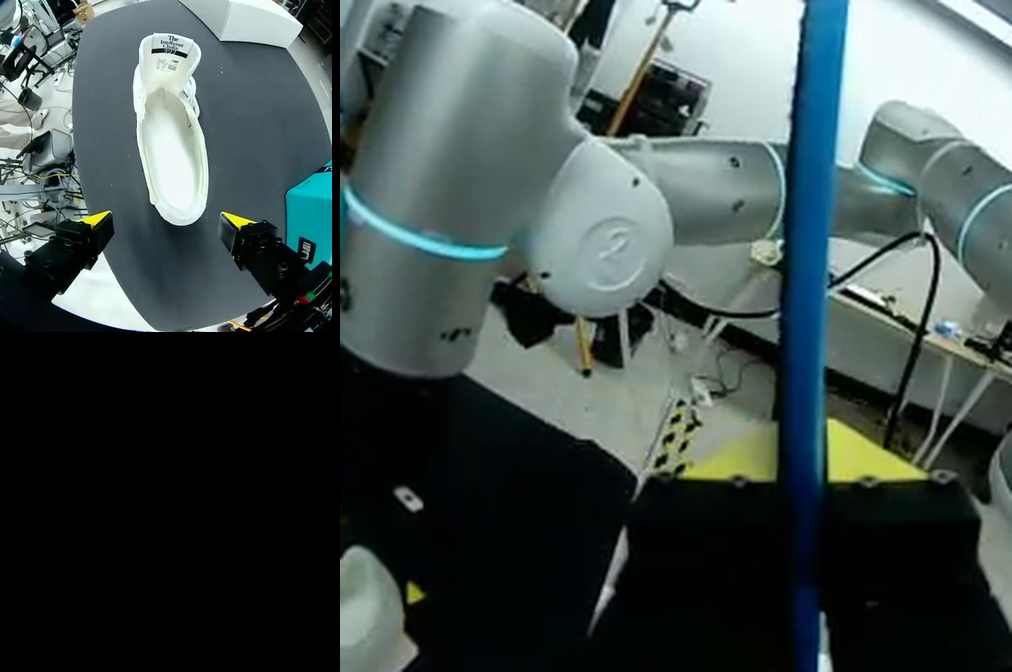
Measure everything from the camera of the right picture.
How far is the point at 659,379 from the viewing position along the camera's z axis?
2.718 m

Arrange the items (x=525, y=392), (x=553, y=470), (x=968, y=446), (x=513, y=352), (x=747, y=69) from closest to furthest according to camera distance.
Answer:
(x=553, y=470), (x=525, y=392), (x=513, y=352), (x=747, y=69), (x=968, y=446)

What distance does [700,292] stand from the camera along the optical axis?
130.62 inches

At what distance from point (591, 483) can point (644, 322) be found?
6.373 feet

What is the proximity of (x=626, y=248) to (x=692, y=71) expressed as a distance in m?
2.928

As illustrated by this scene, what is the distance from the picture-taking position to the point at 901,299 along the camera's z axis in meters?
3.040

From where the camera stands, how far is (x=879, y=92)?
2.664 meters

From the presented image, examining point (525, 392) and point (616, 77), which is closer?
point (525, 392)

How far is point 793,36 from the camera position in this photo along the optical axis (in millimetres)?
2668

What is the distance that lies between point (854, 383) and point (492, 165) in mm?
3384

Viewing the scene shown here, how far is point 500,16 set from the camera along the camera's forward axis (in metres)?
0.200

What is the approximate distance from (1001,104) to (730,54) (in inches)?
66.80

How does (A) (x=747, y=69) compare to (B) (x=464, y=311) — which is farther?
(A) (x=747, y=69)

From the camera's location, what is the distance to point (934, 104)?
8.610 ft

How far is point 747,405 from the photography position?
9.261 feet

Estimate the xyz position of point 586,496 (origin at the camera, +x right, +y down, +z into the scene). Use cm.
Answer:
(-13.2, 22.6, 72.2)

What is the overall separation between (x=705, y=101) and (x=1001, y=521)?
115.73 inches

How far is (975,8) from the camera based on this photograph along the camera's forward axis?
2081 millimetres

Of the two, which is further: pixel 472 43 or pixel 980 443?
pixel 980 443

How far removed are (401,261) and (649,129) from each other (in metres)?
2.658

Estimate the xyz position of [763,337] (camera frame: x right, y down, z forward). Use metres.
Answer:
(0.559, 0.009, 3.411)

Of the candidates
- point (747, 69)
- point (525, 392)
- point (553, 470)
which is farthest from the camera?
point (747, 69)

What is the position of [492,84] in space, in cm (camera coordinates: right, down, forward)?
(-8.7, -10.5, 20.9)
